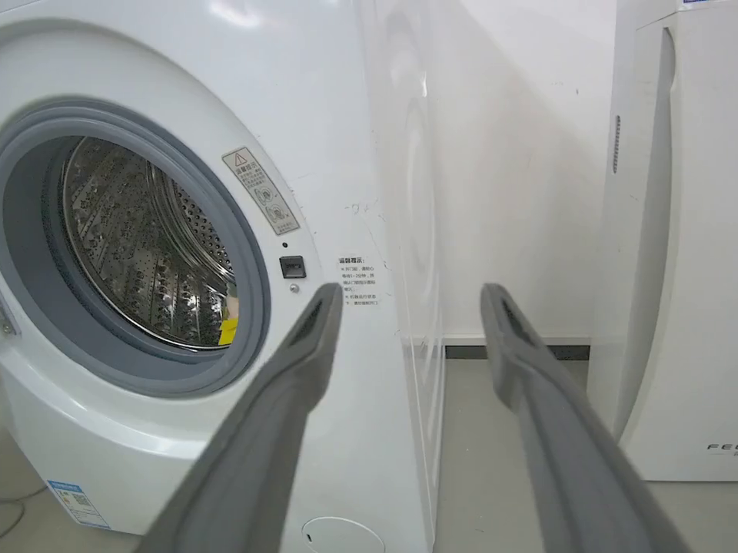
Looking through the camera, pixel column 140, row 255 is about 27in away.
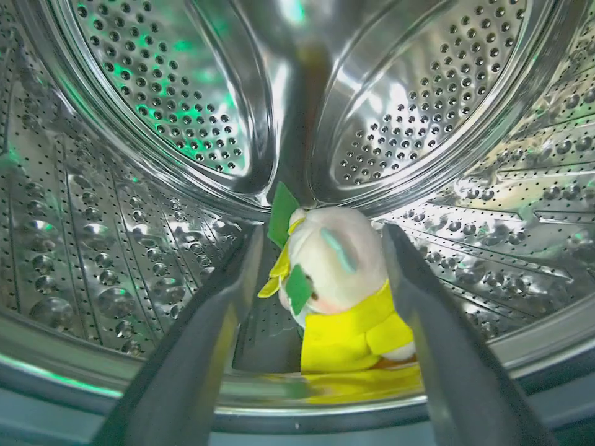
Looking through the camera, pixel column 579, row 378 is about 4in away.
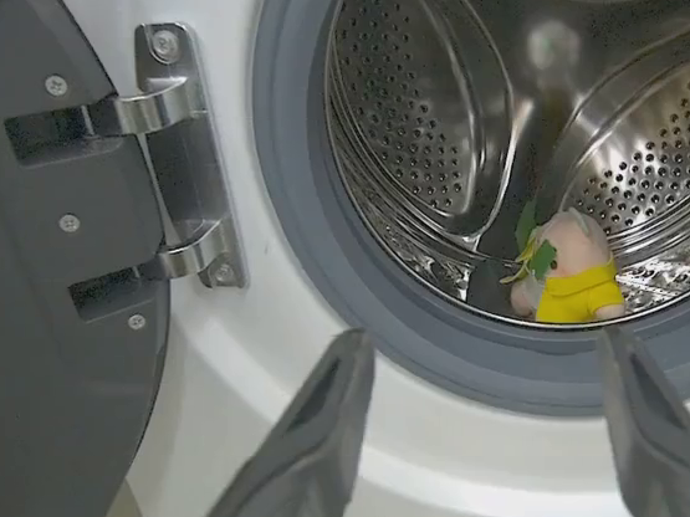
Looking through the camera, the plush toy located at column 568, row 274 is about 19in away.
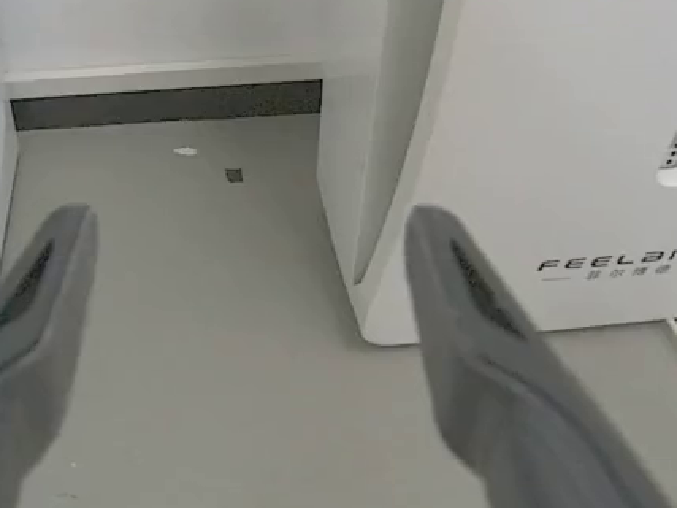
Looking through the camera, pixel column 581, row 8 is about 16in away.
